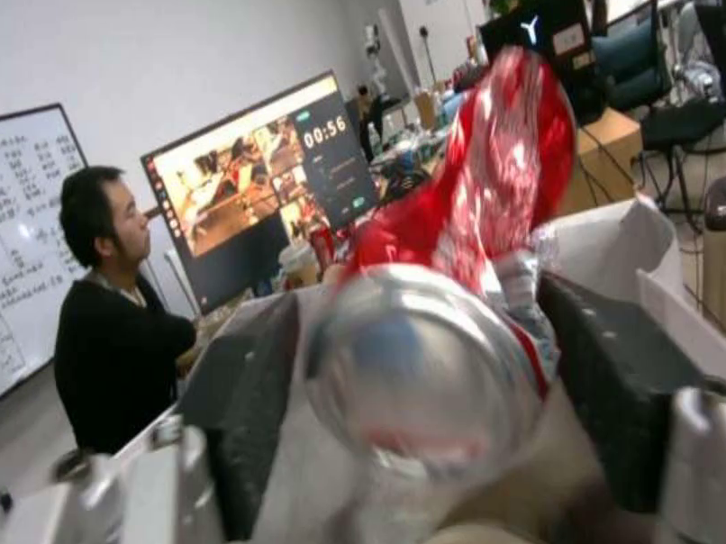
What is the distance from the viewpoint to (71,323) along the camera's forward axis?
1.362 m

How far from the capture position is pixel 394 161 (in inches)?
81.22

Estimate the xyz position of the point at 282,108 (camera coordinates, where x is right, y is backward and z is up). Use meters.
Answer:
(-0.235, -1.301, 0.361)

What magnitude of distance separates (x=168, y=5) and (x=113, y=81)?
0.733 metres

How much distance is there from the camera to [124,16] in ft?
9.318

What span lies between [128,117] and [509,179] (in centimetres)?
310.3

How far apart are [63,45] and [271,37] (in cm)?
203.3

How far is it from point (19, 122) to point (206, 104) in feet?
4.438

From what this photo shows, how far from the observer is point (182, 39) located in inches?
127.08

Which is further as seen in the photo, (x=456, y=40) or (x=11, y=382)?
(x=456, y=40)

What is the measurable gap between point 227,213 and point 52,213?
4.982ft

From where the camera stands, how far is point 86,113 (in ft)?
8.300

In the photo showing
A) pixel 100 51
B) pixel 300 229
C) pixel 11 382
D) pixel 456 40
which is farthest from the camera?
pixel 456 40

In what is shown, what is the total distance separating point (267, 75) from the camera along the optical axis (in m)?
4.048

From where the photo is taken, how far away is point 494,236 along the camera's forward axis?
0.408ft

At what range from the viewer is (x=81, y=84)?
8.311ft

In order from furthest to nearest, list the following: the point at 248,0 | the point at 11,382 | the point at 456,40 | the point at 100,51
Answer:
the point at 456,40, the point at 248,0, the point at 100,51, the point at 11,382

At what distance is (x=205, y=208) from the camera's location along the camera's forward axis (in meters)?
1.206

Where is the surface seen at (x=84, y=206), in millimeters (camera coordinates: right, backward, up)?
(-842, -1346, 147)

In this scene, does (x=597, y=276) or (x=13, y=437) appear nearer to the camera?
(x=597, y=276)

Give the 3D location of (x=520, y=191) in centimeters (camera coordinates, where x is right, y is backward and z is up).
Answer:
(4.8, -12.9, 1.8)

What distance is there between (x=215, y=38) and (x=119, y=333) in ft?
8.833
